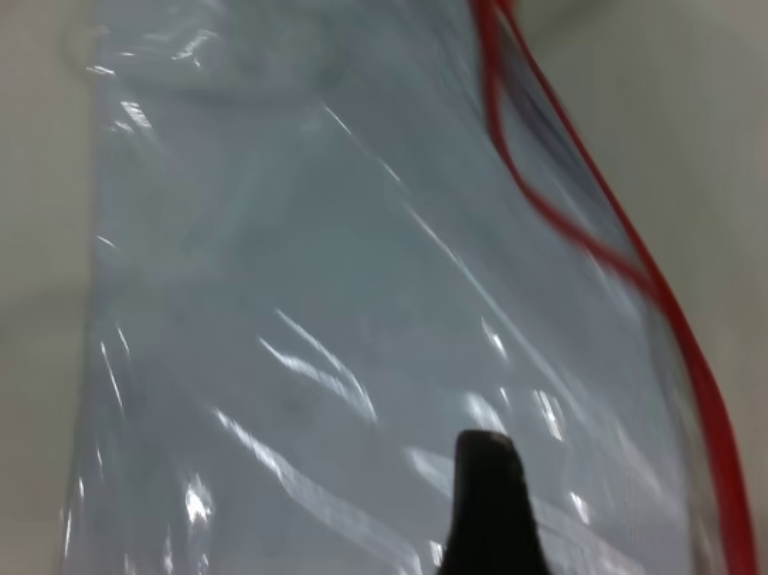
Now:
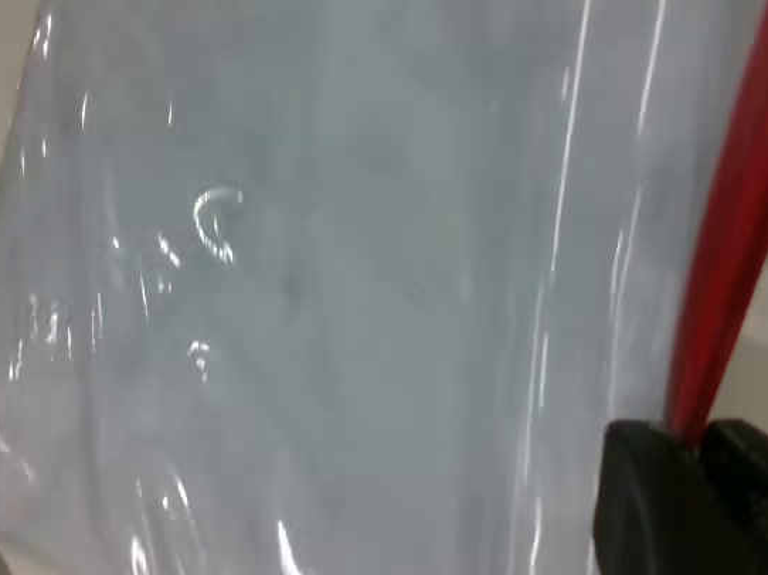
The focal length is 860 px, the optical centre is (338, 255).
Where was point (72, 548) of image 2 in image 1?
out of view
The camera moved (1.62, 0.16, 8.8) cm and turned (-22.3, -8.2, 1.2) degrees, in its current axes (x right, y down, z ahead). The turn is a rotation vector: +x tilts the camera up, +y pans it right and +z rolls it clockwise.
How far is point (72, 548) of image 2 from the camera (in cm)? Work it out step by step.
Match in image 1: out of view, so can't triangulate
Depth by eye ≈ 25.8 cm
